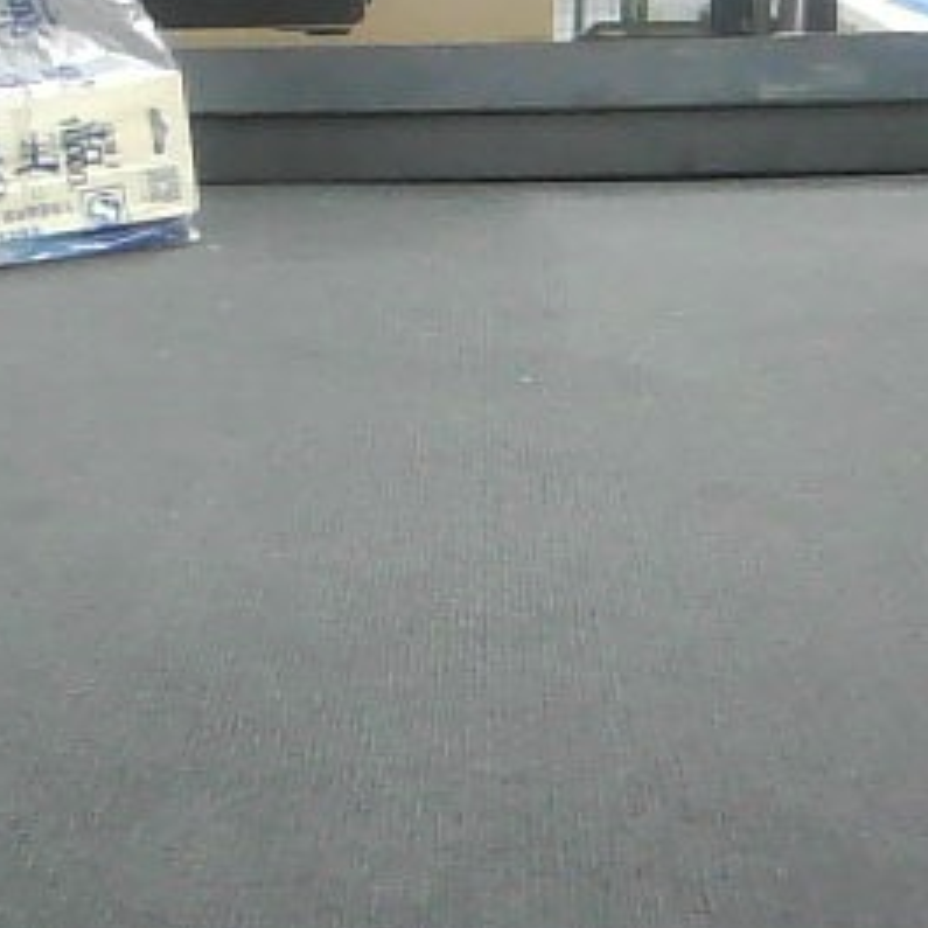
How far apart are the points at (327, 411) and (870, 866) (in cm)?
34.7
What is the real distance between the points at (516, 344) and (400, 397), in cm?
8.4
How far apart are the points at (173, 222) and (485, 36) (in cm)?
26.1
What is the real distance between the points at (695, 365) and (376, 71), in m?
0.434
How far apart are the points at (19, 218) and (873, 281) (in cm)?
41.5
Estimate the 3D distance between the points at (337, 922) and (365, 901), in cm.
1.1
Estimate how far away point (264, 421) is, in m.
0.625
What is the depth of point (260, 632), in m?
0.455
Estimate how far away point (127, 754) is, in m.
0.394
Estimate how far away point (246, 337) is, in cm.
73.1
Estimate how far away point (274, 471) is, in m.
0.581
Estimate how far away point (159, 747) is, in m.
0.397
